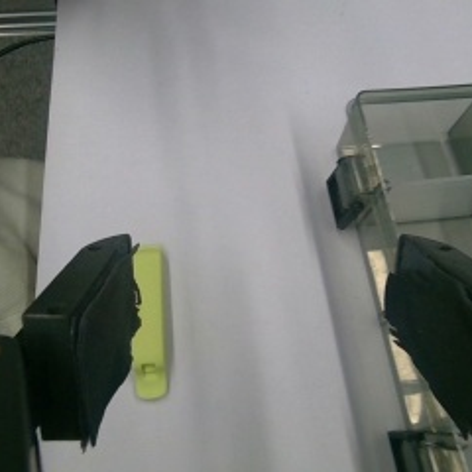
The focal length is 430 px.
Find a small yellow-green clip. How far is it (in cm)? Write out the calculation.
Position in the image: (148, 339)
Opposite edges: (146, 246), (150, 398)
Size in the image = sqrt((150 - 146)**2 + (398 - 246)**2) = 152 px
True size ~ 6.6 cm
Depth = focal length * true size / size in the image = 430 * 6.6 / 152 = 18.7 cm
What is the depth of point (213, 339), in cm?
19.1
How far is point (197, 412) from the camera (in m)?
0.180
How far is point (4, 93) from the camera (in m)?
1.050
